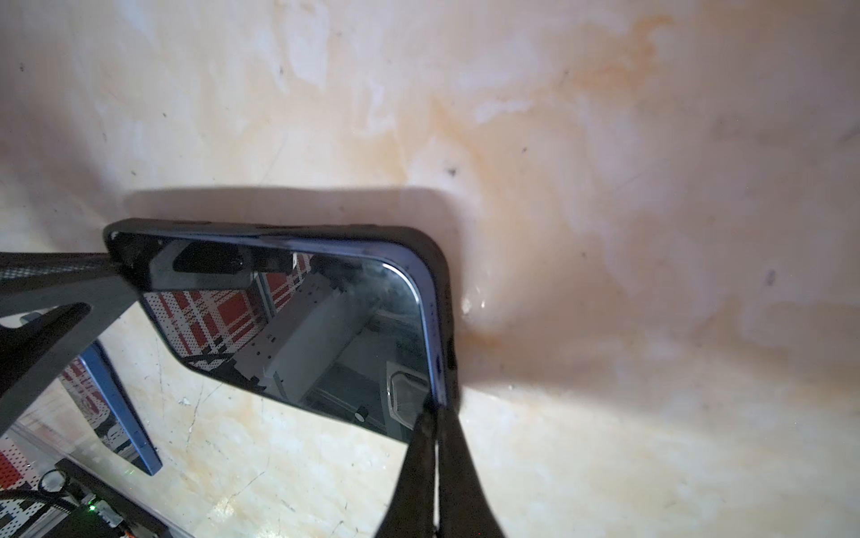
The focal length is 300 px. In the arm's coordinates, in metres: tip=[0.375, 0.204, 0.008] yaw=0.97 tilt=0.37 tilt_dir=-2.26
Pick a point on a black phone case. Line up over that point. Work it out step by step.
Black phone case: pixel (437, 251)
Going straight down, the gripper lands at: (445, 401)
Error right in the image ≈ -0.002 m
Error up in the image ≈ 0.054 m
Image right, in the arm's axes = (cos(yaw), sin(yaw)) = (cos(0.97), sin(0.97)) = (0.565, 0.825)
Image up, in the arm's axes = (-sin(yaw), cos(yaw)) = (-0.825, 0.565)
Move = error right × image right + error up × image up = -0.002 × (0.565, 0.825) + 0.054 × (-0.825, 0.565) = (-0.046, 0.029) m
Goal = tip + move = (0.375, 0.204) + (-0.046, 0.029) = (0.329, 0.233) m
Distance to move = √((-0.046)² + 0.029²) = 0.054 m
Lined up to begin with (within 0.02 m)? 0.054 ≥ 0.02, so no
